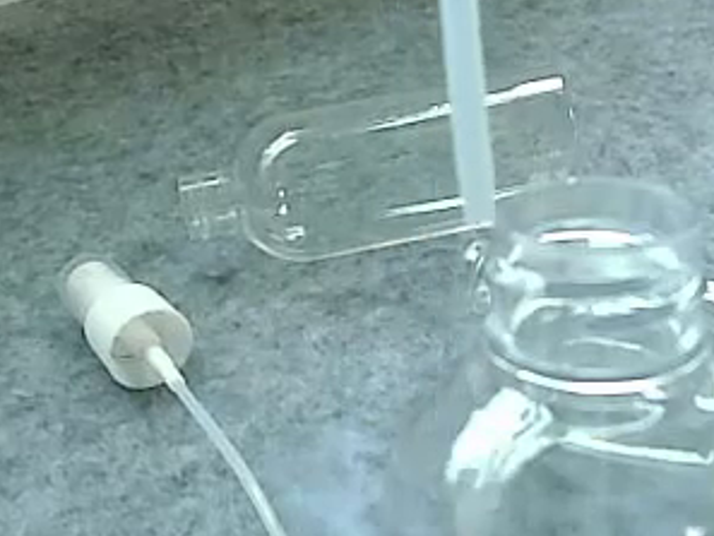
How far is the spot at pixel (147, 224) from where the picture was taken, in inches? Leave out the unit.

13.4

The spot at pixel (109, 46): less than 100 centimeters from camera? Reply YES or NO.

YES

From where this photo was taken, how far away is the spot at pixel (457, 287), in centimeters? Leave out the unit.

30.3

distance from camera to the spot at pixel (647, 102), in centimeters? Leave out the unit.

36.5

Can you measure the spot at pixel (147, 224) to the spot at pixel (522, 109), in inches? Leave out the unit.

4.7

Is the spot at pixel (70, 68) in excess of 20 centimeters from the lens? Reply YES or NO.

YES

